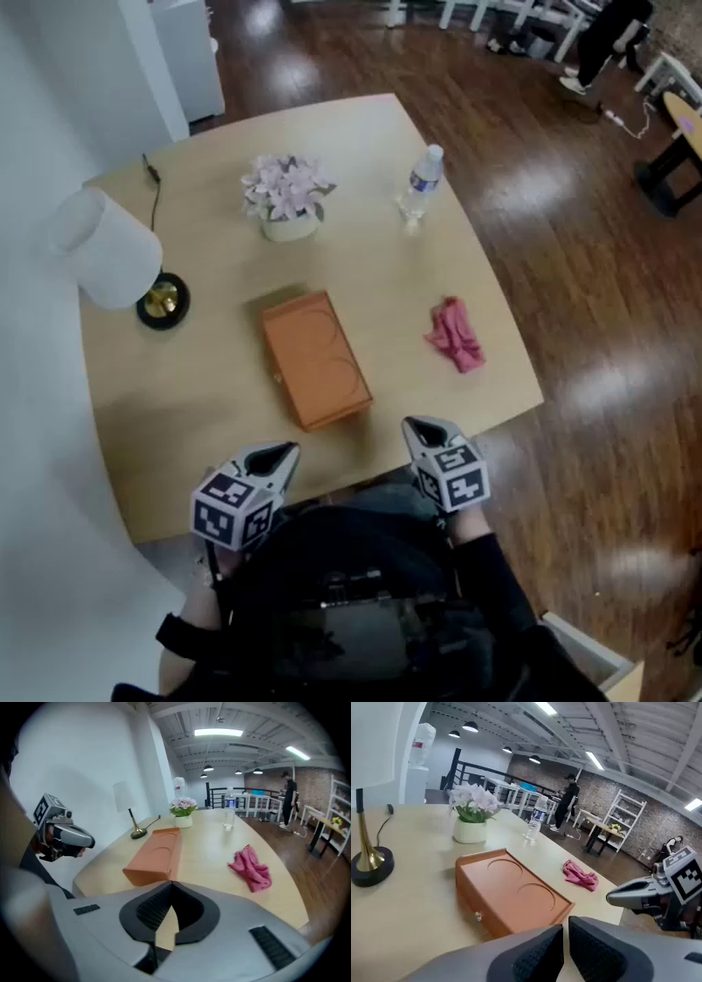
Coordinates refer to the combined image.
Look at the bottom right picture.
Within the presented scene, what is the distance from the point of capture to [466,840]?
48.2 cm

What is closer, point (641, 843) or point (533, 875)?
point (533, 875)

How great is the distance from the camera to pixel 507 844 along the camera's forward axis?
1.886 ft

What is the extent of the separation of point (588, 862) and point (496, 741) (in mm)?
5772

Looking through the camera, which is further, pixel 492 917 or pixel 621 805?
pixel 621 805

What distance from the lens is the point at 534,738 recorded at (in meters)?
4.425

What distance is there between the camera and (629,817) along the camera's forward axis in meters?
3.689

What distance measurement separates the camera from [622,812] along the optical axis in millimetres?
3822

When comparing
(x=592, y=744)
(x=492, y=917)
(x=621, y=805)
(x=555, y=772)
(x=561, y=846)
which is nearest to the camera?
(x=492, y=917)

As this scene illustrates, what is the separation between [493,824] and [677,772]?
4.106 meters

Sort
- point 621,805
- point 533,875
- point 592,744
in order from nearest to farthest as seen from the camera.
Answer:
1. point 533,875
2. point 592,744
3. point 621,805

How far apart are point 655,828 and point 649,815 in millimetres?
536

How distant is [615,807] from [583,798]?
4.554 ft

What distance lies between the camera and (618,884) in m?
2.000

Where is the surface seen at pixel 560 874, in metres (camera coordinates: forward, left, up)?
(0.481, -0.125, -0.127)

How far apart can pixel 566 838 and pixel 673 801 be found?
407.9 centimetres

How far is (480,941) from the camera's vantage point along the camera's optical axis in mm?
214

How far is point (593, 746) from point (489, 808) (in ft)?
15.342

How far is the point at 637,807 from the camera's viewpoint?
3.501 m

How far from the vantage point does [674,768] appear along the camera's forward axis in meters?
1.744

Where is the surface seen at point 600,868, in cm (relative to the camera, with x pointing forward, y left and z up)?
(239.6, -150.8, -54.2)

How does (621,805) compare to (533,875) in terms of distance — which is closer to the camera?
(533,875)

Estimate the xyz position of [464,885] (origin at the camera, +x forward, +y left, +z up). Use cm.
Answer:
(27.7, 13.7, -9.0)
